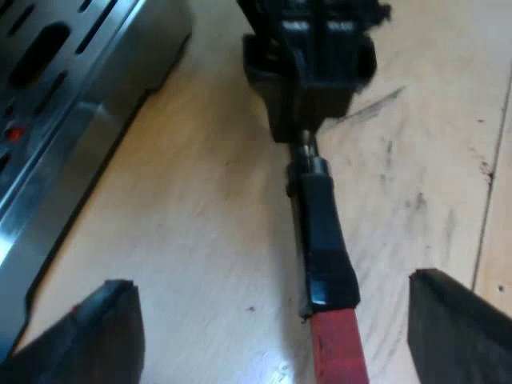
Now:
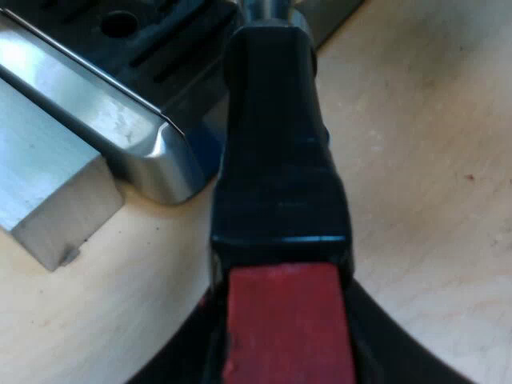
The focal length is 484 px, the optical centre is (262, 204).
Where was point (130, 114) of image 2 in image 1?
out of view
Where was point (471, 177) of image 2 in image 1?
[252, 309]
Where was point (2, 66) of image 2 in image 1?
out of view
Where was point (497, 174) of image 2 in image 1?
[275, 297]
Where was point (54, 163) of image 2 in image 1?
out of view
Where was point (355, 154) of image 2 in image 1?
hidden
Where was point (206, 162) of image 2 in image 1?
out of view
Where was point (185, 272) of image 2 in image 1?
out of view
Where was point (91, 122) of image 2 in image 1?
out of view
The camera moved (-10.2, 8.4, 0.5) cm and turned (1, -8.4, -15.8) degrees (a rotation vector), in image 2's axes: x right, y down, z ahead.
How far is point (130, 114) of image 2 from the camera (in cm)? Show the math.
In image 1: out of view, so can't triangulate
Depth ≈ 22.8 cm
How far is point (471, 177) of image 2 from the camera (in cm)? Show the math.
In image 1: (252, 309)
Lens distortion: small
With the camera's turn undone = (252, 309) rotated by (-1, 8.4, 15.8) degrees = (293, 321)
Disparity in x = 293 - 471 = -178 px
Pixels from centre = 293 - 262 = 31 px
Depth = (focal length * move right - pixels from centre * move ahead) / disparity = (484 * (-10.2) - 31 * 0.5) / (-178) = (-4936.8 - 15.5) / (-178) = -4952.3 / (-178) = 27.8 cm
